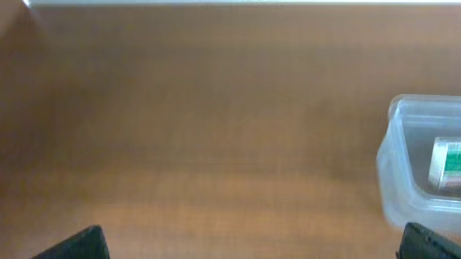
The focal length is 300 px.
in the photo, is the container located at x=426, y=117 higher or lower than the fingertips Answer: higher
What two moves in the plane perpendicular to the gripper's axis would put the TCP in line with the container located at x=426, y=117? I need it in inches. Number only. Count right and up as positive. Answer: (8.6, -3.1)
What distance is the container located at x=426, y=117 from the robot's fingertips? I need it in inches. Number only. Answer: 14.4
